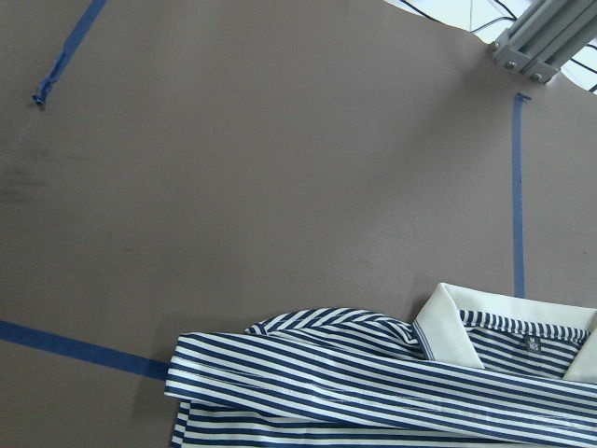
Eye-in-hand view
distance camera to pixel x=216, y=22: 0.379 metres
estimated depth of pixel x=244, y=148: 0.338 metres
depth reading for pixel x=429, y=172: 0.382 metres
